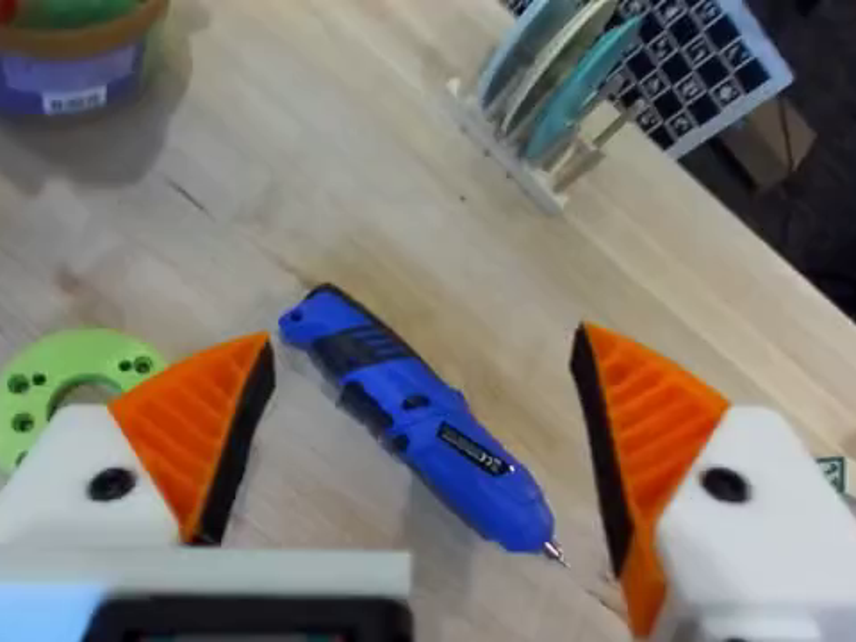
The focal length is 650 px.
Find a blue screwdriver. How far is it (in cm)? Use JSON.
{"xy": [419, 419], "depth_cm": 36.9}
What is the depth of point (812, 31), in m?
2.412
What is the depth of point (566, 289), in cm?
49.0
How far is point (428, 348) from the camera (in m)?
0.433
